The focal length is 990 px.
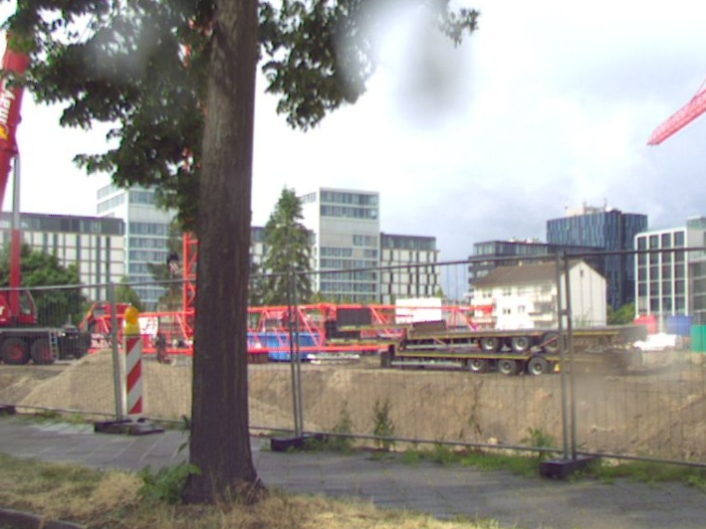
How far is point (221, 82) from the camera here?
7322mm

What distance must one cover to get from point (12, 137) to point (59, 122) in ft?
151

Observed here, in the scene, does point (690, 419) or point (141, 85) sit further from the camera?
point (690, 419)

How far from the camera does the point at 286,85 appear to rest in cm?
916

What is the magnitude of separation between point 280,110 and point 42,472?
13.6 feet

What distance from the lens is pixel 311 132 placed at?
9.26 metres

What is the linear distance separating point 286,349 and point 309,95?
3.48 meters

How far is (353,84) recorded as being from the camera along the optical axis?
9.36 m

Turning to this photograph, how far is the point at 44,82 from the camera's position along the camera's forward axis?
8.53m

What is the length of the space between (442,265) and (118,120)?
3422mm

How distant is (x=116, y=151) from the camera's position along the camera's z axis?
9927 millimetres

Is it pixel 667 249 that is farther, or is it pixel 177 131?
pixel 177 131

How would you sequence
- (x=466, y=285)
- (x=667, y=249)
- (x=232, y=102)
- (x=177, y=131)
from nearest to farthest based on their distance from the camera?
(x=232, y=102) < (x=667, y=249) < (x=466, y=285) < (x=177, y=131)

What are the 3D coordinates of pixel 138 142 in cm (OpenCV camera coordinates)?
(-210, -116, 974)

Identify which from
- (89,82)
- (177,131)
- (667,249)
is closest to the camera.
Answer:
(667,249)

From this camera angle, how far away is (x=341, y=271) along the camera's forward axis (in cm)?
1080

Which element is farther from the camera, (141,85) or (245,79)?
(141,85)

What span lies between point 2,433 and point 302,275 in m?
5.32

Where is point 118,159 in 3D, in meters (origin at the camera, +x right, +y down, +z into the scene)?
(-2.25, -0.98, 9.57)

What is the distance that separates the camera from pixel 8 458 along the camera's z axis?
1044cm

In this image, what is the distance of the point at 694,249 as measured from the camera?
829 cm

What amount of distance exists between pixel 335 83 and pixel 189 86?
168cm

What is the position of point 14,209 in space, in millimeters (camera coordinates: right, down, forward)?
(-17703, -2805, 51679)
